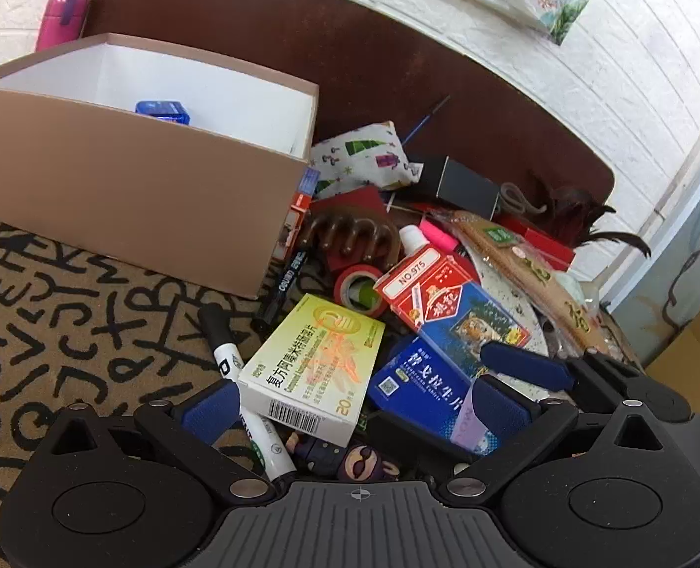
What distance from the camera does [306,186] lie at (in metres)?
0.331

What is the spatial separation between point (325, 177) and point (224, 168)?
0.183 meters

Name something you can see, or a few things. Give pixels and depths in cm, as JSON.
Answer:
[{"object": "letter-patterned cloth", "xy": [46, 313], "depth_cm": 18.1}, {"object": "dark brown board", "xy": [392, 56], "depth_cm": 39.4}]

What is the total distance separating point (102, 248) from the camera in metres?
0.234

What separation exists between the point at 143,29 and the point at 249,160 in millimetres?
351

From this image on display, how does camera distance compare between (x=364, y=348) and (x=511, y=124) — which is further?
(x=511, y=124)

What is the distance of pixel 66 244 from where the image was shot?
227 mm

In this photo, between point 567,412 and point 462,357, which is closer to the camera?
point 567,412

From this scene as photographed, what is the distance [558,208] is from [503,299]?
30.0 centimetres

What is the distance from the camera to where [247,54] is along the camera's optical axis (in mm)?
378

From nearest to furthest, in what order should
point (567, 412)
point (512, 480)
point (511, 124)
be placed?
point (512, 480) < point (567, 412) < point (511, 124)

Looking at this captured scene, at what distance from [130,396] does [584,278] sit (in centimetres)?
83.3

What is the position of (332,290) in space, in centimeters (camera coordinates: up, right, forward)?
(-0.6, -1.5, 33.4)

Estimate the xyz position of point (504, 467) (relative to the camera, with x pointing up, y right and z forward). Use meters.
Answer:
(-0.037, 0.031, 0.064)

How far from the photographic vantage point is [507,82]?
416mm

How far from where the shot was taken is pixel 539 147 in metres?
0.473

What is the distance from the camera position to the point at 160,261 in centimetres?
24.7

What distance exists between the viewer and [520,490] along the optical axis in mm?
54
